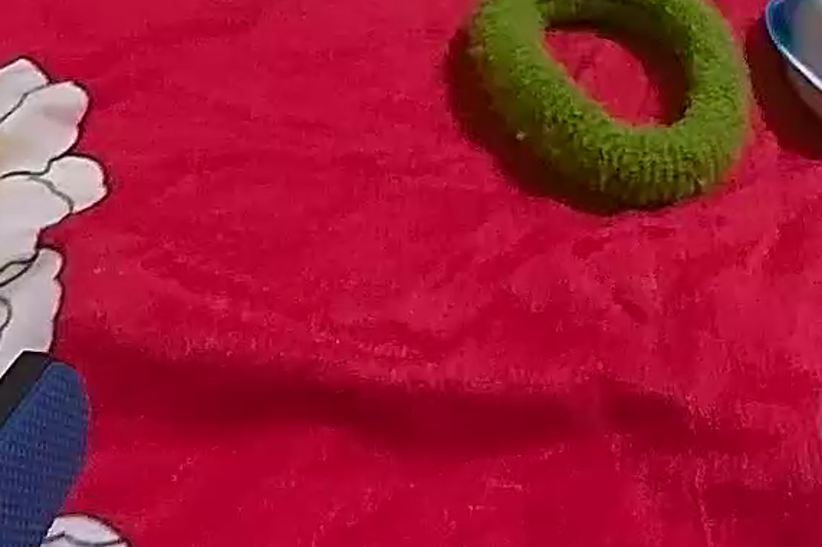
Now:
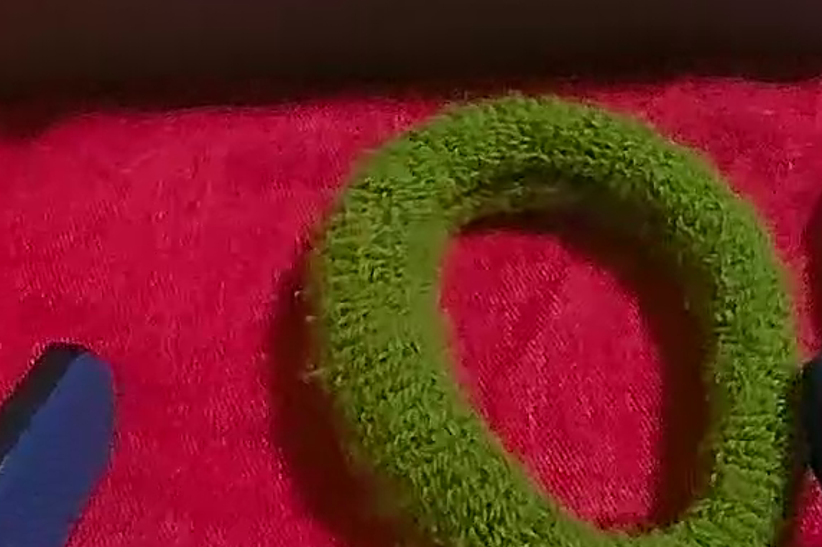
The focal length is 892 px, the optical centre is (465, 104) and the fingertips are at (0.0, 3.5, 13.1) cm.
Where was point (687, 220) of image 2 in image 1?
[671, 7]
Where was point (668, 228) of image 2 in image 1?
[661, 12]
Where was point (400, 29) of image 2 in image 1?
out of view
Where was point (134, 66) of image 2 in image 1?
out of view
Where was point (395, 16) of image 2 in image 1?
out of view
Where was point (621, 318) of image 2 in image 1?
[634, 67]
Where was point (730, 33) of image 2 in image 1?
out of view
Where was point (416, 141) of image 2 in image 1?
out of view
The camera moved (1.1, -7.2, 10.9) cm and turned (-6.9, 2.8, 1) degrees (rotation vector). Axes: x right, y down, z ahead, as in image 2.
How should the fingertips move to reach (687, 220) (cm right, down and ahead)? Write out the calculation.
In image 1: (671, 7)
Lens distortion: small
With the camera's turn undone = (671, 7) rotated by (6.9, -2.8, -1) degrees = (627, -105)
Parallax in y = -105 - 220 = -325 px
Pixels from centre = -105 - 104 = -209 px
Depth = (focal length · move down - pixels from centre · move ahead) / parallax = (892 · (-7.2) - (-209) · 10.9) / (-325) = (-6422.4 - (-2278.1)) / (-325) = -4144.3 / (-325) = 12.8 cm
Right of the camera = (x - centre x) · depth / focal length = (687 - 465) · 12.8 / 892 = 3.2 cm
Down from the camera = (y - centre y) · depth / focal length = (220 - 104) · 12.8 / 892 = 1.7 cm
Offset = (right, down, depth) - fingertips = (3.2, 1.7, 12.8) - (0.0, 3.5, 13.1) = (3.2, -1.8, -0.3) cm
Would closing now pinch that exact spot? no
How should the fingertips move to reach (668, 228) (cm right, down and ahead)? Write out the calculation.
In image 1: (661, 12)
Lens distortion: small
With the camera's turn undone = (661, 12) rotated by (6.9, -2.8, -1) degrees = (617, -100)
Parallax in y = -100 - 228 = -328 px
Pixels from centre = -100 - 104 = -204 px
Depth = (focal length · move down - pixels from centre · move ahead) / parallax = (892 · (-7.2) - (-204) · 10.9) / (-328) = (-6422.4 - (-2223.6)) / (-328) = -4198.8 / (-328) = 12.8 cm
Right of the camera = (x - centre x) · depth / focal length = (668 - 465) · 12.8 / 892 = 2.9 cm
Down from the camera = (y - centre y) · depth / focal length = (228 - 104) · 12.8 / 892 = 1.8 cm
Offset = (right, down, depth) - fingertips = (2.9, 1.8, 12.8) - (0.0, 3.5, 13.1) = (2.9, -1.7, -0.3) cm
Would closing now pinch that exact spot? maybe
